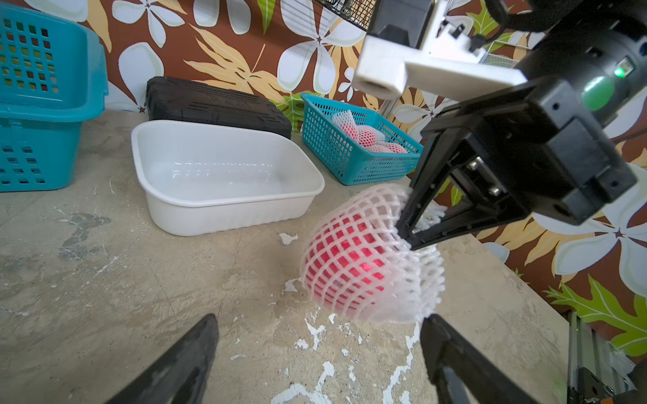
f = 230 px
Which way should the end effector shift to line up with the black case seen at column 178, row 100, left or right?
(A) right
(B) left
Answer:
B
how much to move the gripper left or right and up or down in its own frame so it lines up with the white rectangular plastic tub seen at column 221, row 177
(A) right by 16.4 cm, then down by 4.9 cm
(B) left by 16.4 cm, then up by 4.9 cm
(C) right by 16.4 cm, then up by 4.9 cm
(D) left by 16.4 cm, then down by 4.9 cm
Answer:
D
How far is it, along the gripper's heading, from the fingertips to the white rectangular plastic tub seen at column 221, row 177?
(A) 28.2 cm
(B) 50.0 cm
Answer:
A
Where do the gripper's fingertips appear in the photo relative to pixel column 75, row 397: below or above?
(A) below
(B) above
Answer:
B
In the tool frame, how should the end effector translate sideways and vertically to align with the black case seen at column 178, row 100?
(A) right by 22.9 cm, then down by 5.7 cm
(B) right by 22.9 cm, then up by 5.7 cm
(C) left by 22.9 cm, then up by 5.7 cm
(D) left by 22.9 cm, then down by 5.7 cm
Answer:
C
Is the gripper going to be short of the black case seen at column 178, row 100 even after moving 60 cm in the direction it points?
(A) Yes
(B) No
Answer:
B
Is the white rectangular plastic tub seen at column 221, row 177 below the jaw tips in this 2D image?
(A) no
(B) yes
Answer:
A
